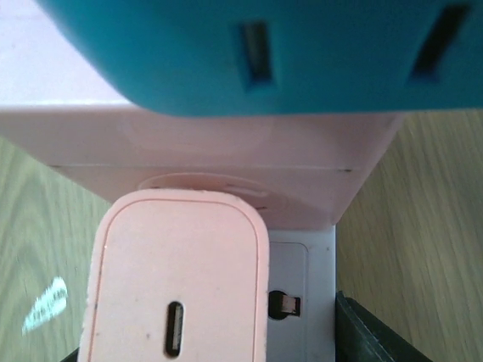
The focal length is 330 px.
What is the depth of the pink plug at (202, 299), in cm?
5.2
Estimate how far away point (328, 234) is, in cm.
9.2
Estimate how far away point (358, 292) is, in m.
0.12
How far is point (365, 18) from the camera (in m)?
0.03
